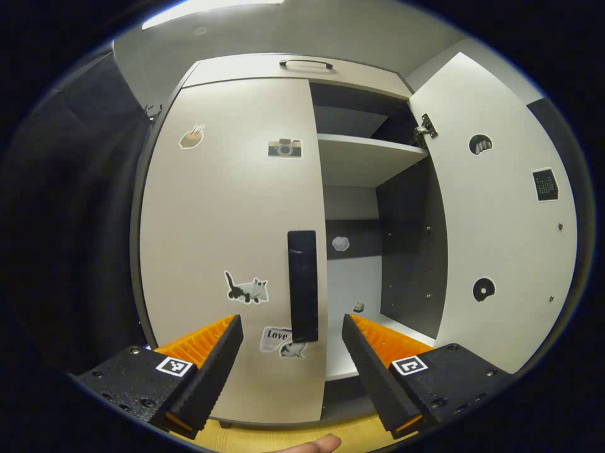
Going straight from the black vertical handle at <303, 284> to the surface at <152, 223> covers 21.2 centimetres.
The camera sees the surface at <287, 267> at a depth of 23.6 centimetres.
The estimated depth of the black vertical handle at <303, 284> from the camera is 20.3 centimetres.
